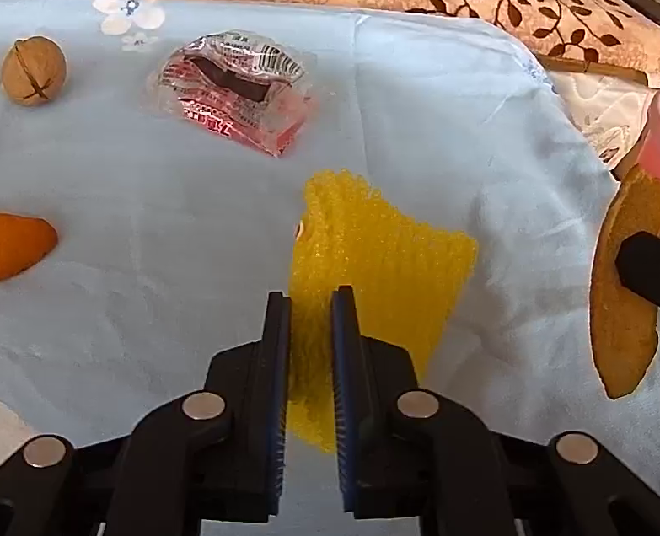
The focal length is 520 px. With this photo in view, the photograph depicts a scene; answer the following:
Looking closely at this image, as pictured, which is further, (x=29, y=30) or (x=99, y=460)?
(x=29, y=30)

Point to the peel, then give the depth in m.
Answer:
(624, 291), 0.146 m

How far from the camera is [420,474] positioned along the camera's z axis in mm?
75

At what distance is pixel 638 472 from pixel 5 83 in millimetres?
322

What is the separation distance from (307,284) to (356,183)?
0.04 meters

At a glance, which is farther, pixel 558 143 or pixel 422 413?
pixel 558 143

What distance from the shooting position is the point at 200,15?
291 mm

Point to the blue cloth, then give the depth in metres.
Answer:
[105, 206], 0.195 metres

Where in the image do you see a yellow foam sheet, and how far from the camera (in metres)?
(382, 265), 0.144 metres

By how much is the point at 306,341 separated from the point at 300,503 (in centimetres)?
5.3

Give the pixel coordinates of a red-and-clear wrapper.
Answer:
(236, 88)

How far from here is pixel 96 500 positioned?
67 mm

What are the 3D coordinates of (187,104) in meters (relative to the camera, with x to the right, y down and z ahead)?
(-0.068, -0.077, 0.233)

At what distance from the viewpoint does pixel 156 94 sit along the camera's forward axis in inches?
9.33

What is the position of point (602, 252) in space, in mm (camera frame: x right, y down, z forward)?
(86, -2, 148)

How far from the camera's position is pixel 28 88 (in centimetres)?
20.8

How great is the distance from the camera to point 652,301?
137mm

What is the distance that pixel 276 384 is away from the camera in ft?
0.29

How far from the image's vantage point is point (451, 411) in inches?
3.20

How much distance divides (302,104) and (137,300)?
0.452ft

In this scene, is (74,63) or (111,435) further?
(74,63)
